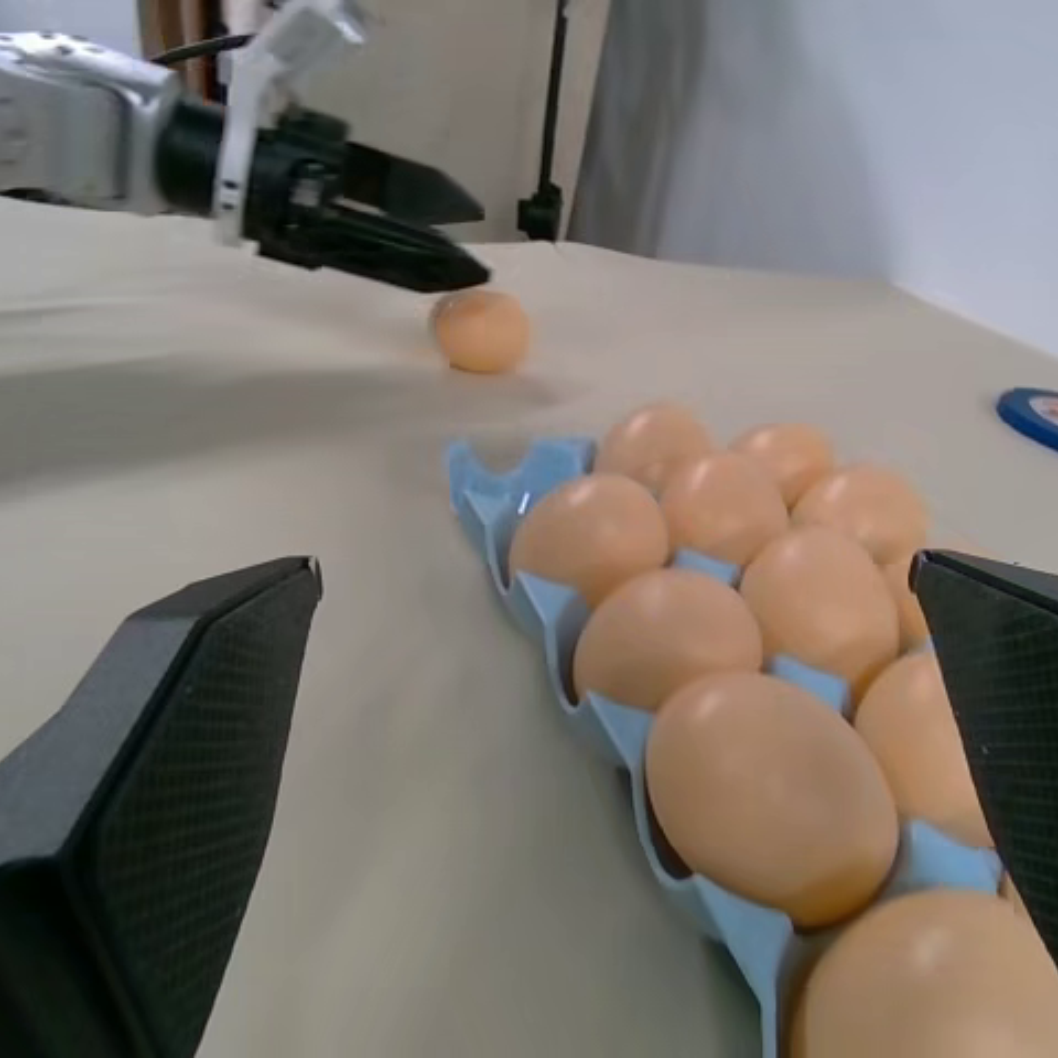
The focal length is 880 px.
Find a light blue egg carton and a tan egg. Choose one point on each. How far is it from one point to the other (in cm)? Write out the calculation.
Light blue egg carton: pixel (490, 501), depth ≈ 26.7 cm
Tan egg: pixel (770, 794), depth ≈ 15.4 cm
Gap in the image plane ≈ 8.2 cm
Depth gap = 26.7 - 15.4 = 11.3 cm
Straight-line distance = √(gap in the image plane² + depth gap²) = √(8.2² + 11.3²) = 14.0 cm
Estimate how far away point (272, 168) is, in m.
0.333
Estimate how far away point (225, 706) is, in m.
0.075
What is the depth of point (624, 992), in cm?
16.2
